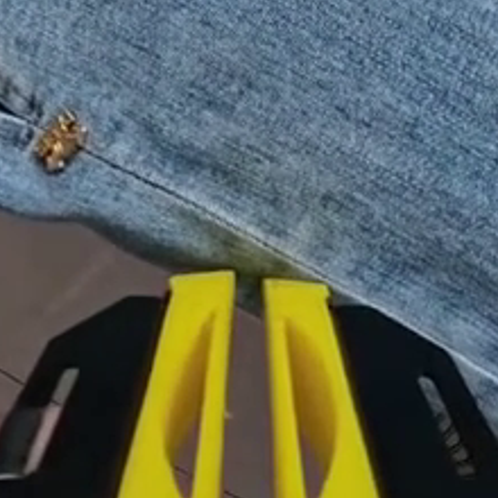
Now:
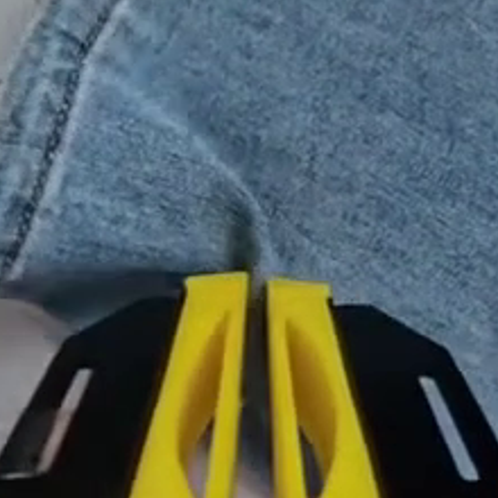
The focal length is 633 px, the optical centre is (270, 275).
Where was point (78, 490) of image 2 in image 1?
on the gripper
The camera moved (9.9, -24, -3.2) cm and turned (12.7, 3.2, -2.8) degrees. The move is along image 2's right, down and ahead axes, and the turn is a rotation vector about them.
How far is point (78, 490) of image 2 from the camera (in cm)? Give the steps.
In image 1: it moves with the camera, so can't triangulate
Estimated depth ≈ 7.7 cm
